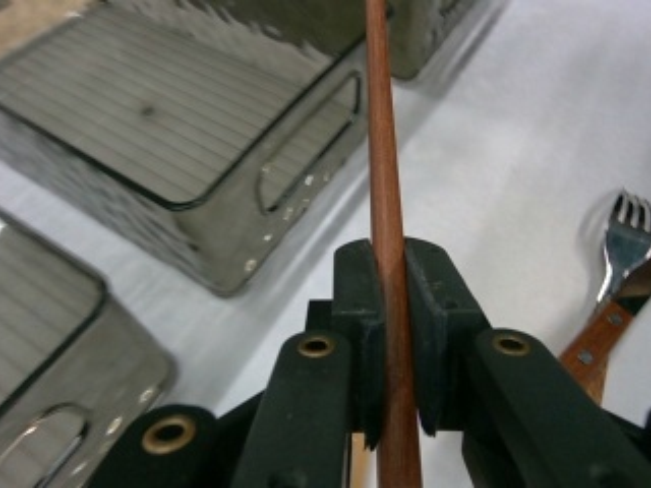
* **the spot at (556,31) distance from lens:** 33 centimeters
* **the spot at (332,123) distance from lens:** 23 centimeters
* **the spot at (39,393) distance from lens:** 13 centimeters
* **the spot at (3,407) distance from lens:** 12 centimeters
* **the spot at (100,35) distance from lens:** 33 centimeters
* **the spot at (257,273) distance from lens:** 23 centimeters
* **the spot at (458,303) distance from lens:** 8 centimeters
